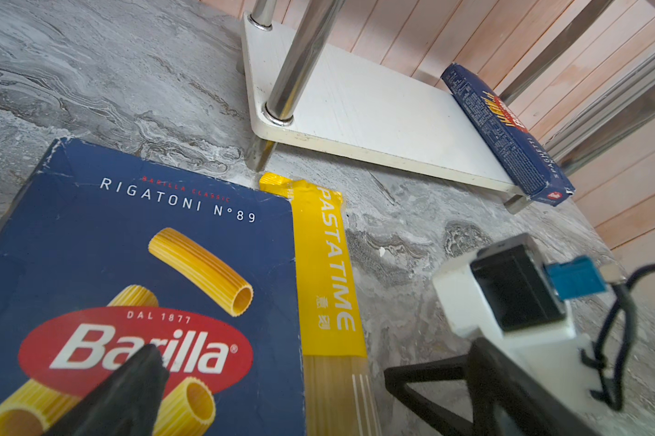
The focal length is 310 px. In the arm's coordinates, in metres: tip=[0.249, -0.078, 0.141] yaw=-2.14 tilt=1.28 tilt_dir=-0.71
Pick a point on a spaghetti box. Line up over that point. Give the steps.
Spaghetti box: at (530, 167)
Spot straight below the gripper: (249, 408)
Gap right in the image ~ 0.346 m
Gap up in the image ~ 0.274 m
Image right, in the arm's axes = (cos(yaw), sin(yaw)) = (cos(-2.14), sin(-2.14)) = (-0.539, -0.842)
Image up, in the arm's axes = (-sin(yaw), cos(yaw)) = (0.842, -0.539)
Move = gap right * image right + gap up * image up = 0.346 * (-0.539, -0.842) + 0.274 * (0.842, -0.539) = (0.044, -0.439) m
Target = tip + move = (0.249, -0.078) + (0.044, -0.439) = (0.293, -0.517) m
Distance to move = sqrt(0.044**2 + (-0.439)**2) = 0.441 m
Lined up before the move (within 0.02 m)? 0.441 >= 0.02, so no
